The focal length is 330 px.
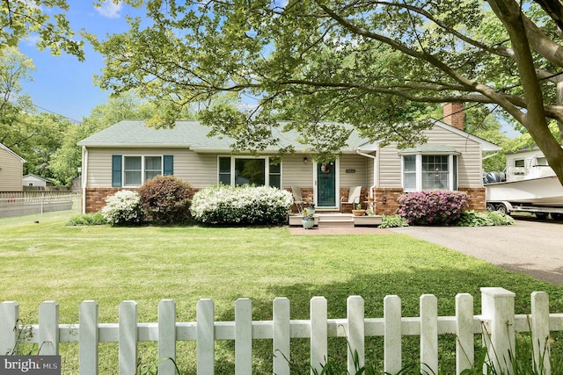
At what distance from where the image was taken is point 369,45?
14.8 ft

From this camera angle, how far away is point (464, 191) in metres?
13.4

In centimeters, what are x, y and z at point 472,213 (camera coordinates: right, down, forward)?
(730, 101, 1260)

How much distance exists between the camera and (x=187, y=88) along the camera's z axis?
387 centimetres

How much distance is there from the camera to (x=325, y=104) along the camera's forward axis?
14.5 ft

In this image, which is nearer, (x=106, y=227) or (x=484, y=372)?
(x=484, y=372)

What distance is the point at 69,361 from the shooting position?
2680 millimetres

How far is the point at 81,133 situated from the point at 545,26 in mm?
56944

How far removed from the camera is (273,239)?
30.0 ft

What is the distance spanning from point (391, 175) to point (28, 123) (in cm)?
3831

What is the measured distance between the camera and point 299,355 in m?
2.80

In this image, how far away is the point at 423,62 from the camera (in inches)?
181

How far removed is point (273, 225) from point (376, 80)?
8.67 metres

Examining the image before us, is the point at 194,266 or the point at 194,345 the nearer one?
the point at 194,345

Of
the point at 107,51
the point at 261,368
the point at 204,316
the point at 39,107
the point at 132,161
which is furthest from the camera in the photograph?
the point at 39,107

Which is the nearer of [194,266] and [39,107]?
[194,266]

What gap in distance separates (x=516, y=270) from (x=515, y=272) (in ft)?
0.64

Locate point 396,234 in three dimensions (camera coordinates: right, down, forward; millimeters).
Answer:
(3465, 1434, 9969)

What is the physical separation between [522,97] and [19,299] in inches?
233

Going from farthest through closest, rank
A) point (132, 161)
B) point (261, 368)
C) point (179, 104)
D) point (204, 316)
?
point (132, 161) → point (179, 104) → point (261, 368) → point (204, 316)

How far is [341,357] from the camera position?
2.74 meters

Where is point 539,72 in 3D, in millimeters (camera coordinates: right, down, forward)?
(2727, -1217, 3488)

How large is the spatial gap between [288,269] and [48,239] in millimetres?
7249
